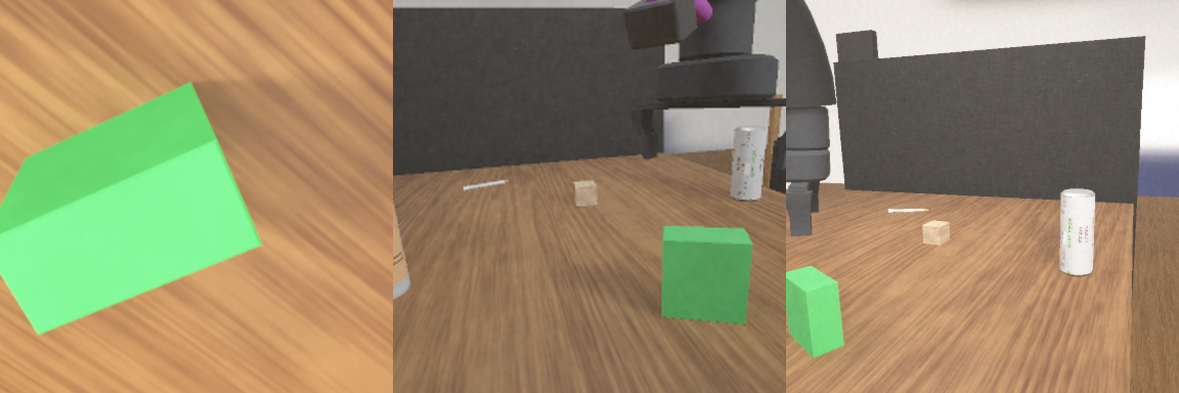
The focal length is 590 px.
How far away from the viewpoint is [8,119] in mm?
230

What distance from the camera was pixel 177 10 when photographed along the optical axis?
0.727 ft

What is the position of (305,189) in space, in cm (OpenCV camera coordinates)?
(4.5, -0.3, 25.5)

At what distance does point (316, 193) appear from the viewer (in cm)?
25.6

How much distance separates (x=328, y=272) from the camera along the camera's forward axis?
27.1 centimetres

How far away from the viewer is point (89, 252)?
0.554 feet

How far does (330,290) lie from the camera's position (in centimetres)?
27.5

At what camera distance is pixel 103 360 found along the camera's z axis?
0.278 meters

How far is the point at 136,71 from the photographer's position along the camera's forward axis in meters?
0.229

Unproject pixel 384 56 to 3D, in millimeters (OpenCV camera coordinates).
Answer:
(71, -53, 237)

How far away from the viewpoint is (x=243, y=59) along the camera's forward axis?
23.1cm
